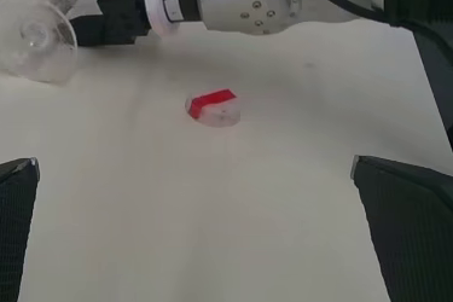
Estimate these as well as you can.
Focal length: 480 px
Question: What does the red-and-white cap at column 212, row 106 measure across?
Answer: The red-and-white cap at column 212, row 106: about 2.5 cm.

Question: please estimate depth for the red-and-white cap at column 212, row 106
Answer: Roughly 32.5 cm.

